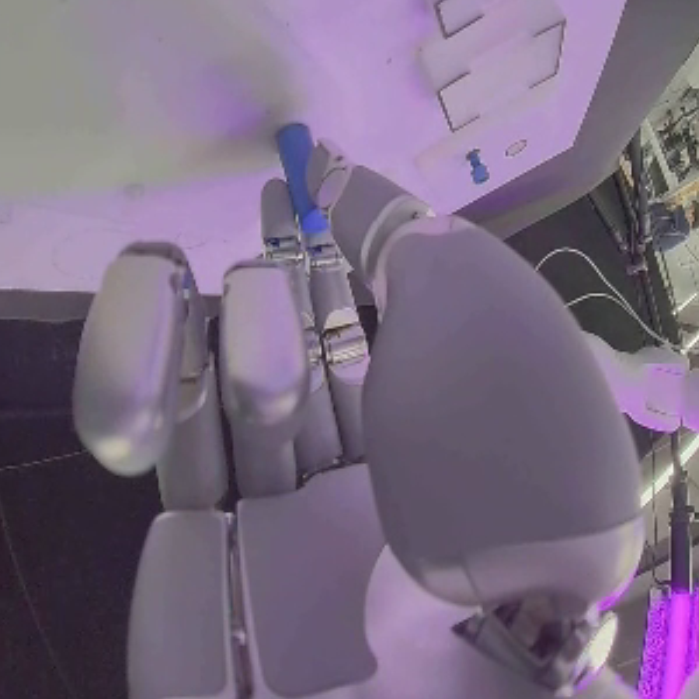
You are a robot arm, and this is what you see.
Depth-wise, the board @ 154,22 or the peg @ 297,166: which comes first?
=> board
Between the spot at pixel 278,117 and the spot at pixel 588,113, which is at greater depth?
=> spot at pixel 588,113
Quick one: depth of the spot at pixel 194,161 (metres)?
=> 0.137
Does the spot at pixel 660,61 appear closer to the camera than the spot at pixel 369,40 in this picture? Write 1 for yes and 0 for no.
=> 0
